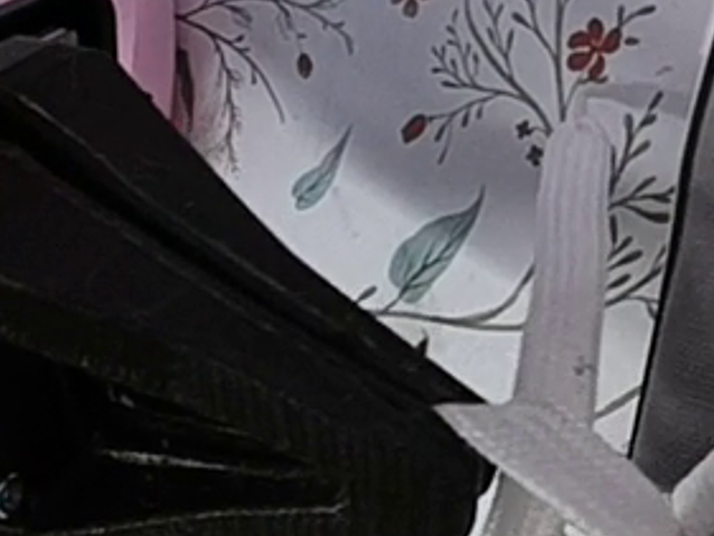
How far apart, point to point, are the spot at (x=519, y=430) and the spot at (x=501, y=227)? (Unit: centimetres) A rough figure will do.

Somewhere around 9 cm.

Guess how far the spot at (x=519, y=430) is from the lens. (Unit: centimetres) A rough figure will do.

The depth is 9 cm.

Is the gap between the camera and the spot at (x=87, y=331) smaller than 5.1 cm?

No.

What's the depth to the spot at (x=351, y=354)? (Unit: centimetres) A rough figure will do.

Estimated at 10 cm.

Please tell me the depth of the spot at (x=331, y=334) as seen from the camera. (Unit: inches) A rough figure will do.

Roughly 4 in.

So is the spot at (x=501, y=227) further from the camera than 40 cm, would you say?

No.

